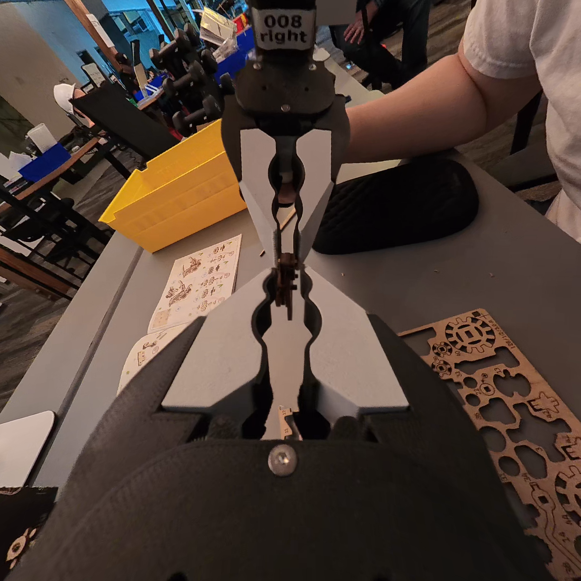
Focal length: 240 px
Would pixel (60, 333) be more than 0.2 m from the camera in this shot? Yes
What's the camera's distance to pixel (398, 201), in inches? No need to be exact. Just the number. 11
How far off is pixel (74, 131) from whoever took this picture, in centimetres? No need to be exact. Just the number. 232
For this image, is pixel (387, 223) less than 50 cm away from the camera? Yes
